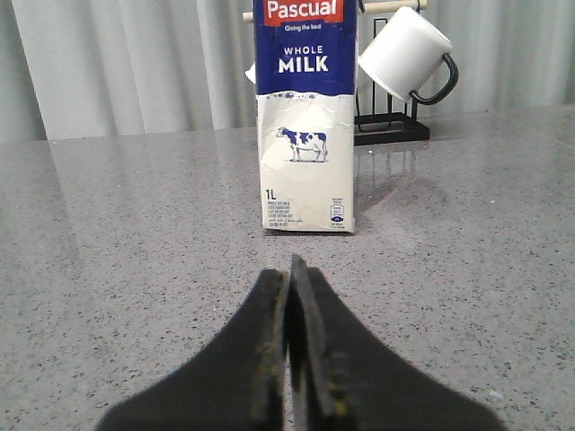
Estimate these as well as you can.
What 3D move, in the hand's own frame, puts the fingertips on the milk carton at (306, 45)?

1.7 cm right, 6.3 cm up, 22.8 cm forward

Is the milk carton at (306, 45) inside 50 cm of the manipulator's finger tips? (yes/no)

Yes

